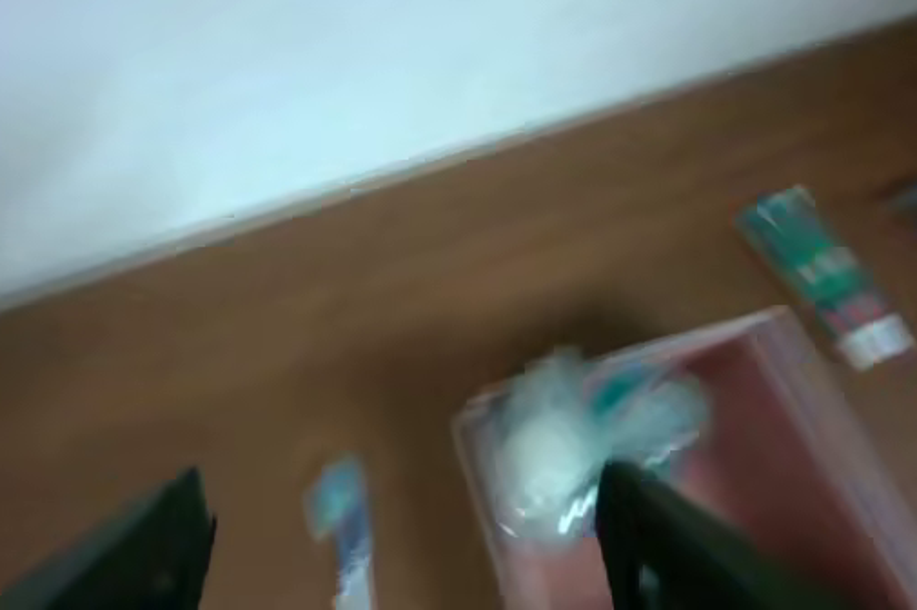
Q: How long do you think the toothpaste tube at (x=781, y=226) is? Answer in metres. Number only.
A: 0.15
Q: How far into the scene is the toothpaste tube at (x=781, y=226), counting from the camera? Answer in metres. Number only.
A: 0.47
